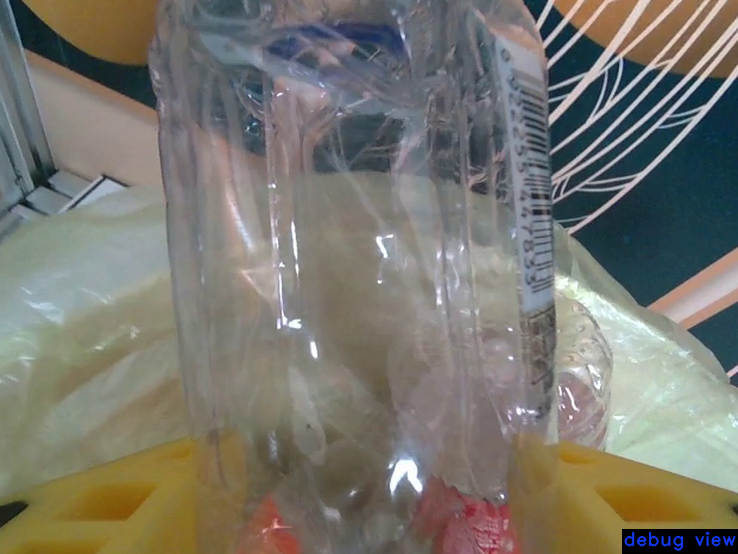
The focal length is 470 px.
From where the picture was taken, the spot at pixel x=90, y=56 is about 0.376 m away.
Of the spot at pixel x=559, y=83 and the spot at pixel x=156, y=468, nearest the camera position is the spot at pixel x=156, y=468.
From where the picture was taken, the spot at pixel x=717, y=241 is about 0.331 m away.
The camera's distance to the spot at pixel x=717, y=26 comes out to 0.244 m.
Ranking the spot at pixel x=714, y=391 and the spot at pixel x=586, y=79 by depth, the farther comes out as the spot at pixel x=586, y=79.
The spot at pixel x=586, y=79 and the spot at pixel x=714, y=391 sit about 0.203 m from each other.
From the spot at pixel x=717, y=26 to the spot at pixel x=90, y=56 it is 0.428 m.
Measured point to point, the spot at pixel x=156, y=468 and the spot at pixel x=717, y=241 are 0.386 m apart.
